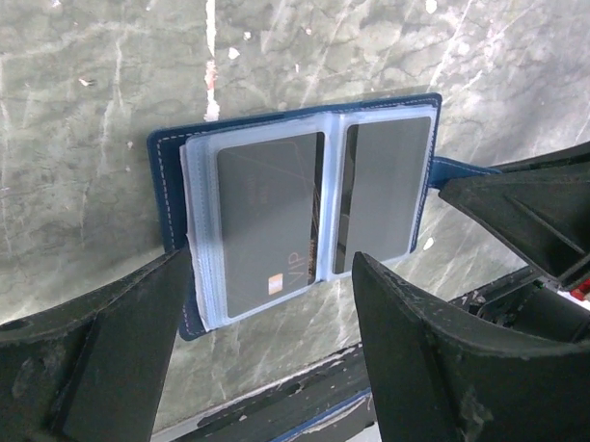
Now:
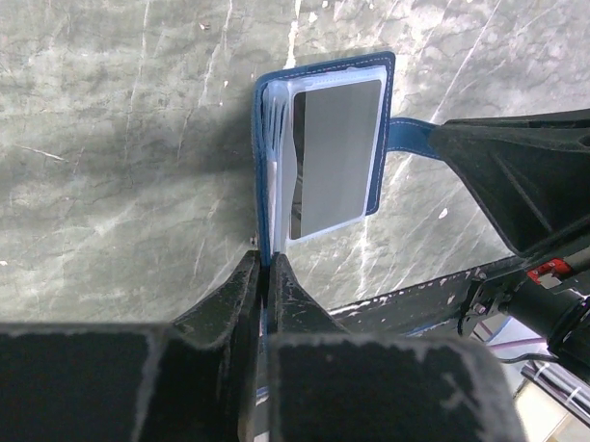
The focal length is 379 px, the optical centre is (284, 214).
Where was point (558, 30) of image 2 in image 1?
[540, 31]
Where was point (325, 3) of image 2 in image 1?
[247, 34]
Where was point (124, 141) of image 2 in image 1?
[3, 230]
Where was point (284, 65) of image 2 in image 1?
[205, 114]
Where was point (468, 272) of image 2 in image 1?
[464, 297]
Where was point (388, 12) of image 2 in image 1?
[332, 35]
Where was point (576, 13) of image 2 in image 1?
[558, 10]
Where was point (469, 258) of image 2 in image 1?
[464, 283]
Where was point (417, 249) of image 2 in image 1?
hidden
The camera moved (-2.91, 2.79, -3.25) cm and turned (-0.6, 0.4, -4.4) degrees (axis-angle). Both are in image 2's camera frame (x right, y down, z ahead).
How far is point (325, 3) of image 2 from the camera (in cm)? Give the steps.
Same point in image 1: (247, 34)
Lens distortion: small
With the camera's turn undone = (247, 34) rotated by (0.6, -0.4, 4.4) degrees = (258, 27)
Disparity in x = 258 - 325 = -67 px
Pixels from centre = 258 - 284 = -26 px
Depth = (focal length * move right - pixels from centre * move ahead) / disparity = (379 * (-2.91) - (-26) * (-3.25)) / (-67) = (-1102.89 - 84.5) / (-67) = -1187.39 / (-67) = 17.7 cm
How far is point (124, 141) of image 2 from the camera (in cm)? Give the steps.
Same point in image 1: (3, 230)
Lens distortion: small
With the camera's turn undone = (3, 230) rotated by (0.6, -0.4, 4.4) degrees = (-1, 204)
Disparity in x = -1 - 124 = -125 px
Pixels from centre = -1 - 284 = -285 px
Depth = (focal length * move right - pixels from centre * move ahead) / disparity = (379 * (-2.91) - (-285) * (-3.25)) / (-125) = (-1102.89 - 926.25) / (-125) = -2029.14 / (-125) = 16.2 cm
